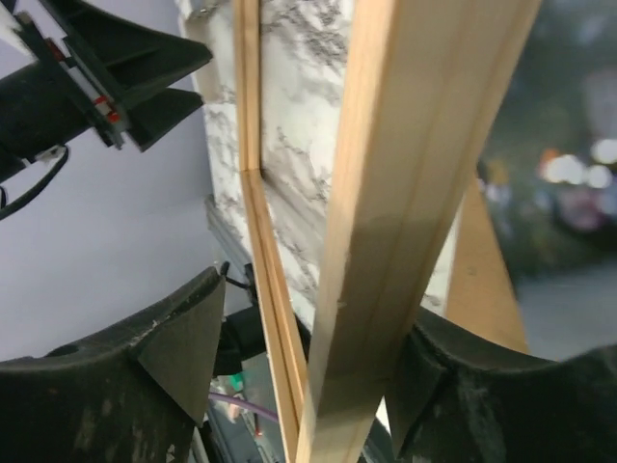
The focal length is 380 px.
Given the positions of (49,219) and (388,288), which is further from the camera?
(49,219)

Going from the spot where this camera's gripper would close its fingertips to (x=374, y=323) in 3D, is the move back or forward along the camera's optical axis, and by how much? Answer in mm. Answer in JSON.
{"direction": "back", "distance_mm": 61}

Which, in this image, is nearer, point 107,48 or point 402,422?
point 402,422

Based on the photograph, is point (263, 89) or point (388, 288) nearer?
point (388, 288)

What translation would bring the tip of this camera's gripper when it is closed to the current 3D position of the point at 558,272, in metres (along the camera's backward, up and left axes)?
(-0.008, 0.003, -0.110)

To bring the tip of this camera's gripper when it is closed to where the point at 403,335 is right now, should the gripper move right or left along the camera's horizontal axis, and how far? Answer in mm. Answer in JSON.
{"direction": "right", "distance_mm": 28}

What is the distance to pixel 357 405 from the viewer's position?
10.9cm

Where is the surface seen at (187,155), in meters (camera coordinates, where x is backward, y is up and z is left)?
(-0.634, 0.132, 0.209)

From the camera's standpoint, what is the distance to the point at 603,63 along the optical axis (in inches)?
4.88

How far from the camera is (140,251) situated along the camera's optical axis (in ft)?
2.23

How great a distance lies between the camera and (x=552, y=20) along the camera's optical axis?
0.13 m

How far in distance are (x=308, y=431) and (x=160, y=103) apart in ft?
1.11

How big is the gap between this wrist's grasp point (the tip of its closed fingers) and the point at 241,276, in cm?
50.1

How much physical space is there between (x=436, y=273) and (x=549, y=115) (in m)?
0.11

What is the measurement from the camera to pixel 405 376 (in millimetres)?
92

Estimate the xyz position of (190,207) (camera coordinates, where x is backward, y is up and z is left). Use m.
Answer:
(-0.688, 0.048, 0.221)

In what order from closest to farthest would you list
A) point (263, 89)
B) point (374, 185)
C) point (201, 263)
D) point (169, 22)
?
point (374, 185), point (263, 89), point (169, 22), point (201, 263)

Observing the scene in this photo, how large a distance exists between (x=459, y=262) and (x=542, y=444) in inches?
6.67

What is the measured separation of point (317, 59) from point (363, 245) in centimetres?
23.6

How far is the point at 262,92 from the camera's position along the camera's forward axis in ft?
1.17

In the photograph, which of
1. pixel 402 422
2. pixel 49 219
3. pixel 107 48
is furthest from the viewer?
pixel 49 219

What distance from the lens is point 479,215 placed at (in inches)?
7.27

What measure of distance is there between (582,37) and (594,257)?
79 millimetres

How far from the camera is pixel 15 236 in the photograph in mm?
560

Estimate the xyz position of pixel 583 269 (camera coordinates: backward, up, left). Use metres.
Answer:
(-0.148, -0.014, -0.108)

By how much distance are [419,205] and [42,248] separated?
68.1 centimetres

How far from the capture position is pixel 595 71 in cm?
12.6
